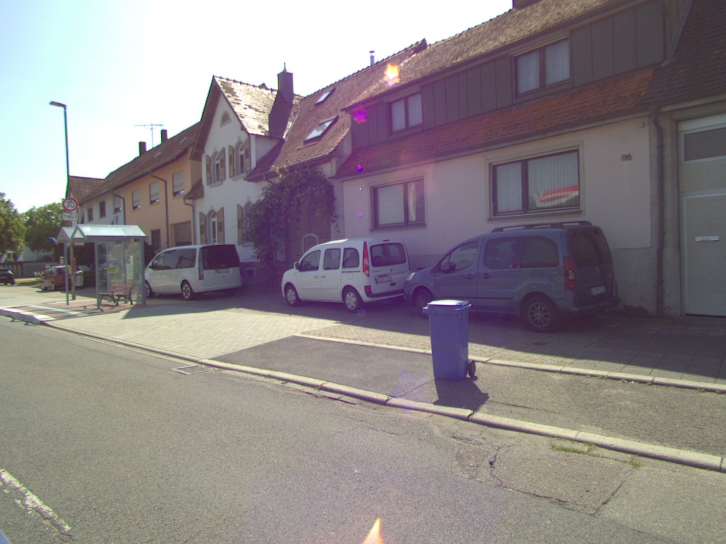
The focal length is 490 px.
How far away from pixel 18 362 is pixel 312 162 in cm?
1096

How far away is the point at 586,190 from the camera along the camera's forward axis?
33.5 ft

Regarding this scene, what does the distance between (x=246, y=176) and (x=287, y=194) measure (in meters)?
3.59

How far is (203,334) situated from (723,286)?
969 centimetres

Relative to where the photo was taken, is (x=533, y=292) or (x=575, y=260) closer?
(x=575, y=260)

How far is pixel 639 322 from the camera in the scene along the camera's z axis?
839 cm

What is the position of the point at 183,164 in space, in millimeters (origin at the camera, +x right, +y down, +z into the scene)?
(-9590, -5613, 26166)

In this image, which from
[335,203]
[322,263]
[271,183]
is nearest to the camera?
[322,263]

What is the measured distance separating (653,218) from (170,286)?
15.9 meters

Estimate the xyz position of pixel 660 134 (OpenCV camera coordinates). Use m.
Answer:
(5.41, -2.44, 9.03)

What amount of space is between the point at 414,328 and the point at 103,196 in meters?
37.5

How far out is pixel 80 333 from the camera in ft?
37.8

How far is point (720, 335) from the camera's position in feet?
23.6

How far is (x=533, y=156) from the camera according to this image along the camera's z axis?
11.2 meters

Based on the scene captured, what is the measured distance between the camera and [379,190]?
50.9 ft

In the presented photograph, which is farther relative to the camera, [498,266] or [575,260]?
[498,266]

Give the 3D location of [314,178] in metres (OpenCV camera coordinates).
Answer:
(-1.66, -3.14, 16.90)

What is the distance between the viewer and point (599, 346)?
7.01 metres

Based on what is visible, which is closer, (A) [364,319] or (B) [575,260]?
(B) [575,260]

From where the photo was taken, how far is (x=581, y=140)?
1020cm

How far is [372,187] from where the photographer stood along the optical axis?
15.2 m

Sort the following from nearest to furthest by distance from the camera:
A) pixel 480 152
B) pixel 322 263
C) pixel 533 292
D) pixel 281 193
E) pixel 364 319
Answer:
pixel 533 292 < pixel 364 319 < pixel 480 152 < pixel 322 263 < pixel 281 193

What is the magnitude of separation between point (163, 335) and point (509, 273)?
7038mm
